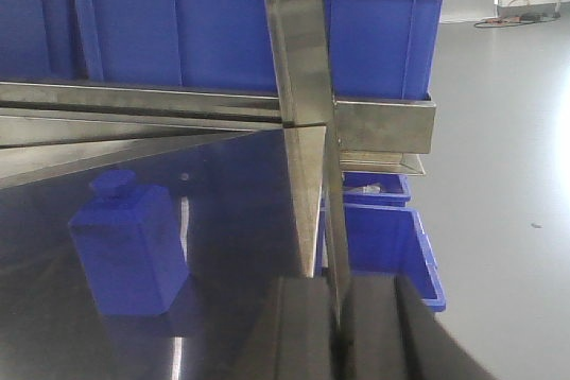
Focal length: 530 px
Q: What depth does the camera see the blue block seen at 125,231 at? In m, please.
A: Approximately 0.312 m.
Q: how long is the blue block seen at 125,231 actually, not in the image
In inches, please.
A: Approximately 3.6 in.
